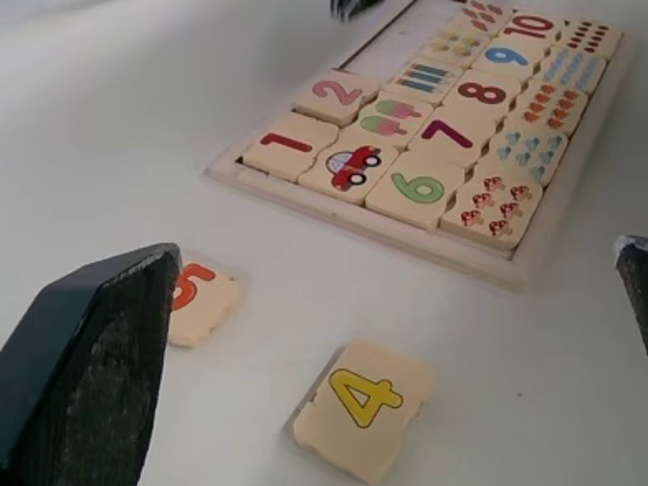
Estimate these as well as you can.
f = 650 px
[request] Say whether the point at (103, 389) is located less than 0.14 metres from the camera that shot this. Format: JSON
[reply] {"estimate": true}
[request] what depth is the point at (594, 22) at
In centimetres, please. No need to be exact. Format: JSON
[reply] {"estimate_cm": 33}
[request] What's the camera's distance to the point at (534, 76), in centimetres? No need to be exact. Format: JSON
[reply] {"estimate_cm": 30}
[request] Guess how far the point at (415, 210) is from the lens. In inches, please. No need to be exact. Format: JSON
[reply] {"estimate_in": 9}
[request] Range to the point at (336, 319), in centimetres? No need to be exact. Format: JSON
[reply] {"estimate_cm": 21}
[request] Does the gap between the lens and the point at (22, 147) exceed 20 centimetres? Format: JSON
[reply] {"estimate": true}
